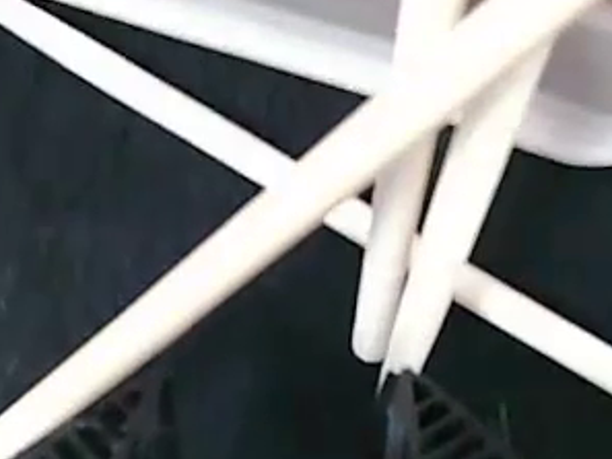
The distance separating point (27,81) and the chopsticks at (279,233) is roughly 2.1 in.
The estimated distance from point (209,138) to point (11,38) is 1.3 in.
In this image, the depth of point (46,367) is roughly 5.5 in.
The chopsticks at (279,233) appears at a camera distance of 4.1 in.
The real-world distance between point (186,149) and point (46,367) is approximately 1.6 in.
The direct distance between point (312,143) and point (11,398) works out to 2.4 in.
In this image, the depth of point (209,138) is roughly 5.3 in.
